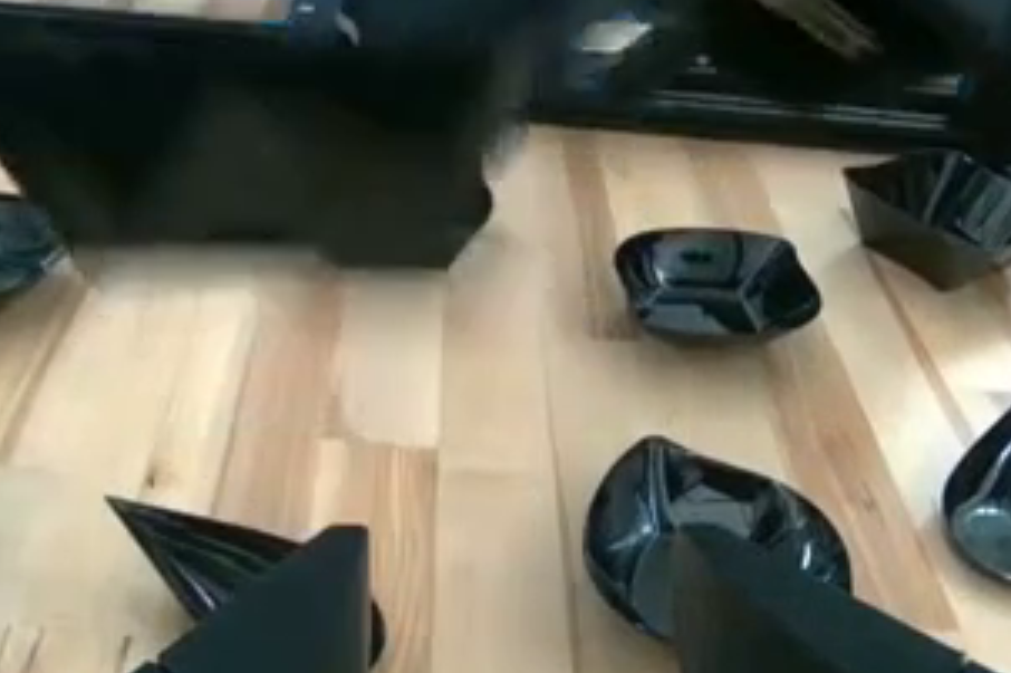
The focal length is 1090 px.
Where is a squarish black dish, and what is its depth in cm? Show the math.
Location: (714, 282)
Edges: (620, 284), (811, 284)
Span in the image = 811 - 620 = 191 px
Real span ≈ 8.6 cm
Depth = focal length * real span / span in the image = 1090 * 8.6 / 191 = 49.1 cm
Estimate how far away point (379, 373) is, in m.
0.444
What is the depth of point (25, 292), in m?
0.468
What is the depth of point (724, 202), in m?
0.585
